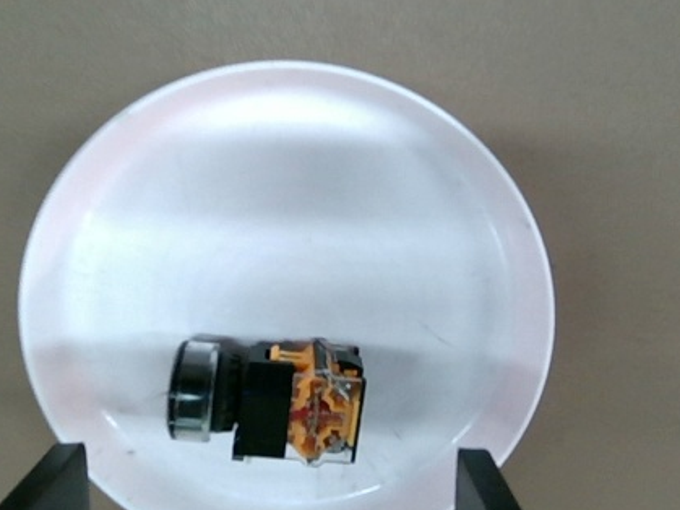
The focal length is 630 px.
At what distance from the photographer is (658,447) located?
252 millimetres

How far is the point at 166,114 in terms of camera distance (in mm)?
205

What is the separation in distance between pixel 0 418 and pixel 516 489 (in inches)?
8.17

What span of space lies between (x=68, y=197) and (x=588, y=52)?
183 millimetres

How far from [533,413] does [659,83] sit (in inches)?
4.83

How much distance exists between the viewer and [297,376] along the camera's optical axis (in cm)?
21.4

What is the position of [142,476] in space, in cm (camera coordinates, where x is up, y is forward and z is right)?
(-8.5, 24.2, -7.6)

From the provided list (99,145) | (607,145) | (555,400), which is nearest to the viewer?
(99,145)

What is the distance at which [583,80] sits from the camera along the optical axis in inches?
8.51

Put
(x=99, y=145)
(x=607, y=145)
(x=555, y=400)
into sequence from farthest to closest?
(x=555, y=400) > (x=607, y=145) > (x=99, y=145)

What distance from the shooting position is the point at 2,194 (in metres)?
0.22

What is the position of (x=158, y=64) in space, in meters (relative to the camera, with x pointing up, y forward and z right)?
(0.066, 0.213, -0.063)

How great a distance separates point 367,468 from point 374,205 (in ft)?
0.34

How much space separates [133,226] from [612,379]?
189 mm

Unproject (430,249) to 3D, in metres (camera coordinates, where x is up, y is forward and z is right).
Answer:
(0.002, 0.228, 0.033)

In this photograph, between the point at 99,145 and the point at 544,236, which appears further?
the point at 544,236

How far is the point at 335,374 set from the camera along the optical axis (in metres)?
0.22

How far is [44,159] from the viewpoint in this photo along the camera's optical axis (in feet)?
0.72

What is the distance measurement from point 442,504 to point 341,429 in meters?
0.05

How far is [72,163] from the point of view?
200 millimetres

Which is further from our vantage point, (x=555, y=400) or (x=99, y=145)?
(x=555, y=400)

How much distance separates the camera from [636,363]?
24.3cm

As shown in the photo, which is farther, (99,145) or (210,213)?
(210,213)
